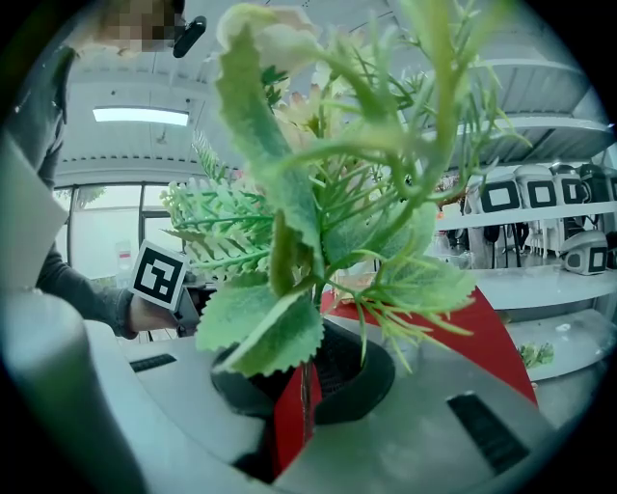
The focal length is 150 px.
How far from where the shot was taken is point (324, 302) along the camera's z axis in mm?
512

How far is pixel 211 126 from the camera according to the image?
5.305 feet
